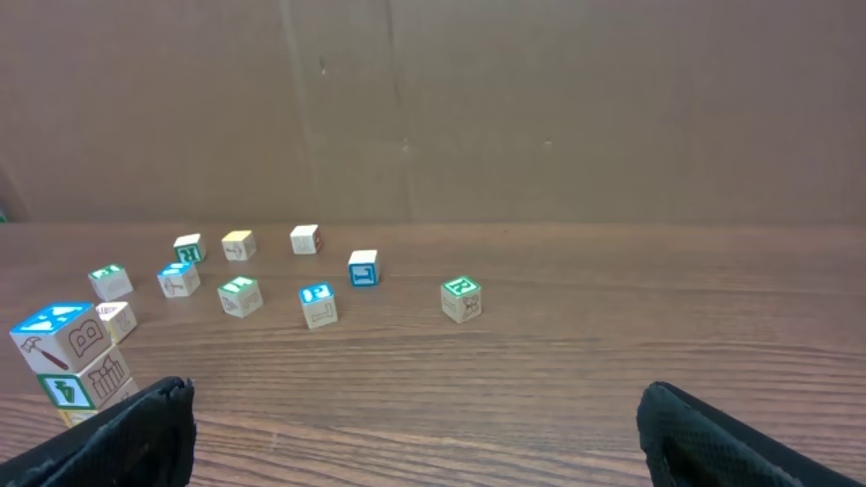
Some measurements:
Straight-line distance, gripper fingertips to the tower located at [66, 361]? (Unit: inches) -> about 11 inches
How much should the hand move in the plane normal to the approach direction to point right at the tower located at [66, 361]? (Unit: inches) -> 9 inches left; 4 inches down
